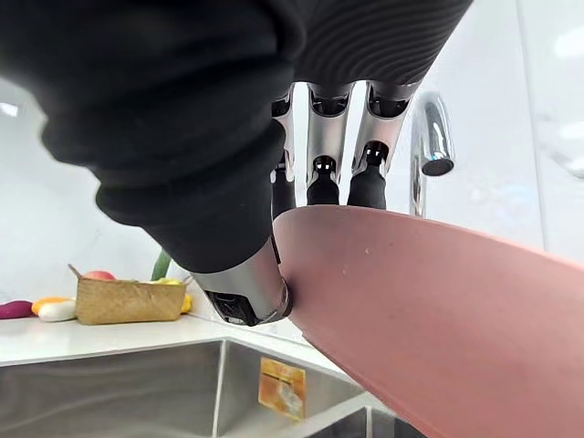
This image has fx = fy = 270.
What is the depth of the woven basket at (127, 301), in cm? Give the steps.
Real size ≈ 31.1 cm
Endpoints: (76, 295), (189, 310)
Size in pixels = sqrt((189 - 76)^2 + (310 - 295)^2) = 114 px
Depth = focal length * real size / size in pixels = 270 * 31.1 / 114 = 73.7 cm
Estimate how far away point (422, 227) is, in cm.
7.0
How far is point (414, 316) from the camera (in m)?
0.069
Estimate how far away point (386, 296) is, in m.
0.075
